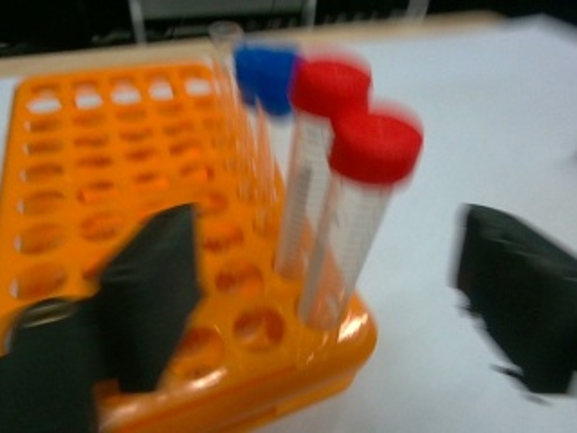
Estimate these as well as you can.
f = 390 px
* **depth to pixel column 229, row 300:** 14.2 cm
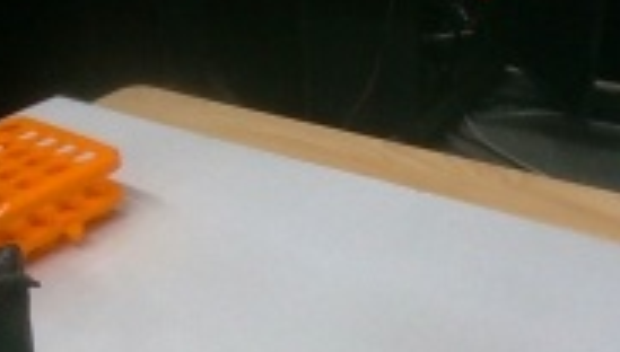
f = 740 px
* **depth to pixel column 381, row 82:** 172.9 cm
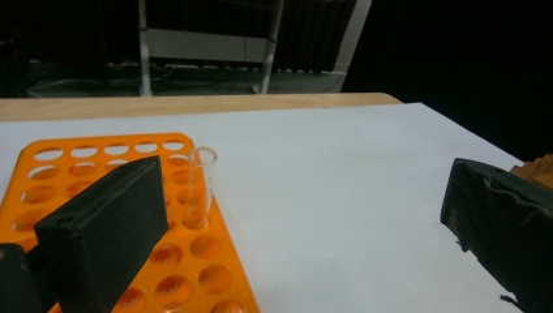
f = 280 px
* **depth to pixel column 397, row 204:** 32.8 cm
